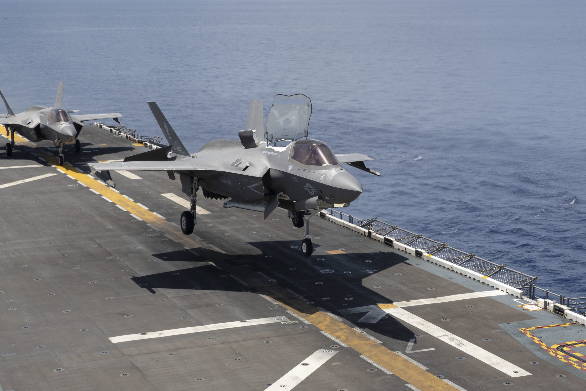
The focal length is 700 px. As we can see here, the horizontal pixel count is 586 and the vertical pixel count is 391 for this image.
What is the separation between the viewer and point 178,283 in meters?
28.1

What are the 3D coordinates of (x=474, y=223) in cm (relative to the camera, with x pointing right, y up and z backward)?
(1507, -230, -5762)

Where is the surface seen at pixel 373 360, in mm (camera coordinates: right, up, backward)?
(2491, -5111, -21401)

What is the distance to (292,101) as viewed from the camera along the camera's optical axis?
2875cm

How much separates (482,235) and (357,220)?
58.7ft

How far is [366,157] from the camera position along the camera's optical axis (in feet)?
108

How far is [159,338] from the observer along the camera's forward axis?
22.8 m

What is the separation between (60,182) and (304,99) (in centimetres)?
2299

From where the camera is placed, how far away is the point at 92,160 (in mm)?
50869

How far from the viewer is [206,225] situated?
36.6 m

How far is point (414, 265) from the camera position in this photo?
31.0 meters

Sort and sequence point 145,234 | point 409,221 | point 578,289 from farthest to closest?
point 409,221 > point 578,289 > point 145,234

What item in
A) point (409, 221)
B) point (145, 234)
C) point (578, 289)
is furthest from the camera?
point (409, 221)

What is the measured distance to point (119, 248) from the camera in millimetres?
32520

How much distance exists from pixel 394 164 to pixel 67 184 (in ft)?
137

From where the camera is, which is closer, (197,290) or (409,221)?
(197,290)

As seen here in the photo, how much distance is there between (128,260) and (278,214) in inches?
419

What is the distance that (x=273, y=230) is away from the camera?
117 feet

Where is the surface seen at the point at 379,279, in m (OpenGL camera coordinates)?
(3.61, -3.51, -28.83)

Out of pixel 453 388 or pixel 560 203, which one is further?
pixel 560 203

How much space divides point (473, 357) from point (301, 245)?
12.0 metres

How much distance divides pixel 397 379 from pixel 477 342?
411cm
